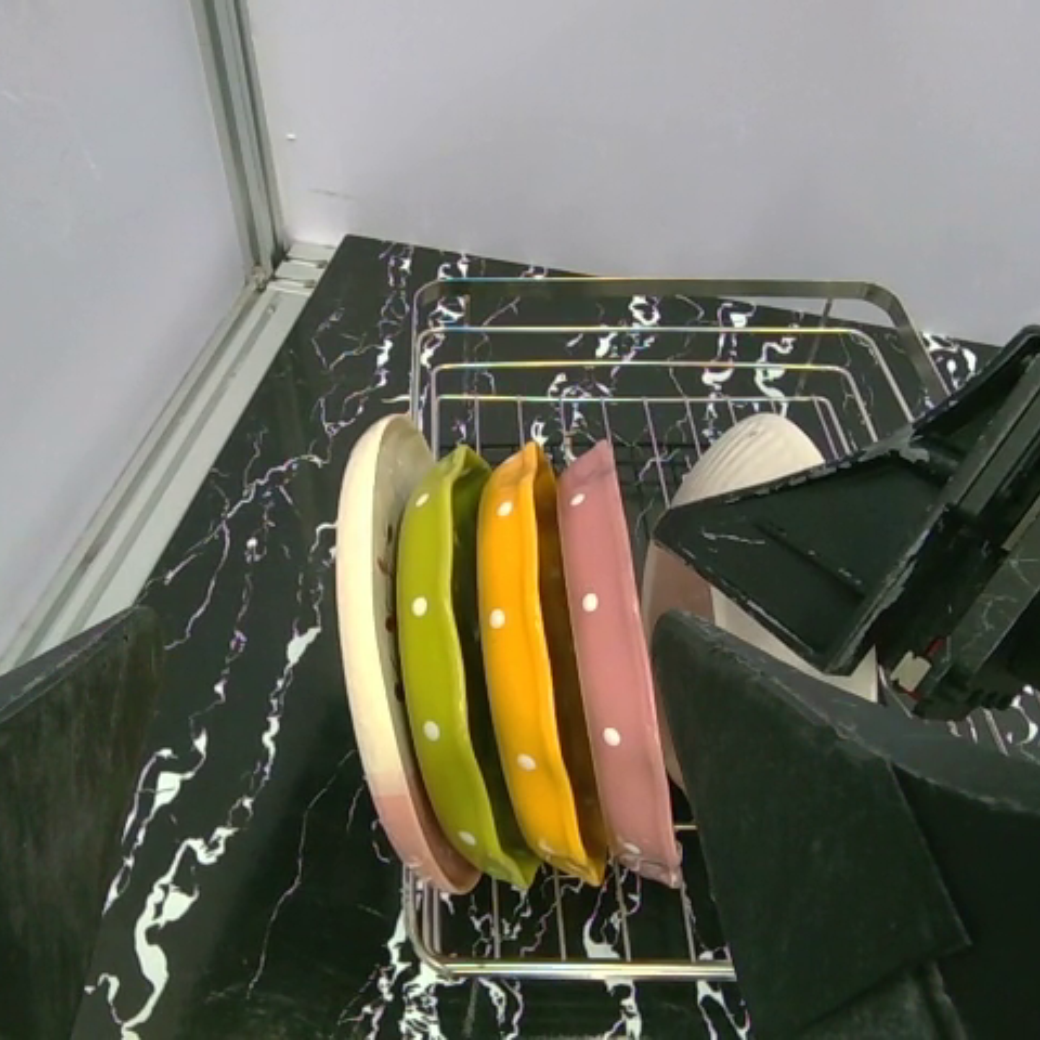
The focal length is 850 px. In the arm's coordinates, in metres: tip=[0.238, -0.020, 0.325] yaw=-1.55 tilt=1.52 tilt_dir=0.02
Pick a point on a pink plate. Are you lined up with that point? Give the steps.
Pink plate: pixel (612, 651)
Spot straight below the gripper: (427, 976)
Gap right in the image: about 0.067 m
Gap up in the image: about 0.073 m
Image right, in the arm's axes = (cos(yaw), sin(yaw)) = (cos(-1.55), sin(-1.55)) = (0.021, -1.000)
Image up, in the arm's axes = (-sin(yaw), cos(yaw)) = (1.000, 0.021)
Move = gap right * image right + gap up * image up = 0.067 * (0.021, -1.000) + 0.073 * (1.000, 0.021) = (0.074, -0.065) m
Goal = tip + move = (0.238, -0.020) + (0.074, -0.065) = (0.312, -0.085) m
Distance to move = sqrt(0.074^2 + (-0.065)^2) = 0.098 m
Lined up (within 0.02 m)? 0.098 >= 0.02, so no
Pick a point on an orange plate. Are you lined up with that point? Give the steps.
Orange plate: pixel (525, 627)
Spot straight below the gripper: (427, 976)
Gap right in the image: about 0.036 m
Gap up in the image: about 0.079 m
Image right, in the arm's axes = (cos(yaw), sin(yaw)) = (cos(-1.55), sin(-1.55)) = (0.021, -1.000)
Image up, in the arm's axes = (-sin(yaw), cos(yaw)) = (1.000, 0.021)
Move = gap right * image right + gap up * image up = 0.036 * (0.021, -1.000) + 0.079 * (1.000, 0.021) = (0.080, -0.034) m
Goal = tip + move = (0.238, -0.020) + (0.080, -0.034) = (0.318, -0.054) m
Distance to move = sqrt(0.080^2 + (-0.034)^2) = 0.087 m
Lined up (within 0.02 m)? 0.087 >= 0.02, so no
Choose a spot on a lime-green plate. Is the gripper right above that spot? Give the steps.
Lime-green plate: pixel (438, 612)
Spot straight below the gripper: (427, 976)
Gap right in the image: about 0.005 m
Gap up in the image: about 0.085 m
Image right, in the arm's axes = (cos(yaw), sin(yaw)) = (cos(-1.55), sin(-1.55)) = (0.021, -1.000)
Image up, in the arm's axes = (-sin(yaw), cos(yaw)) = (1.000, 0.021)
Move = gap right * image right + gap up * image up = 0.005 * (0.021, -1.000) + 0.085 * (1.000, 0.021) = (0.085, -0.003) m
Goal = tip + move = (0.238, -0.020) + (0.085, -0.003) = (0.323, -0.023) m
Distance to move = sqrt(0.085^2 + (-0.003)^2) = 0.085 m
Lined up (within 0.02 m)? 0.085 >= 0.02, so no
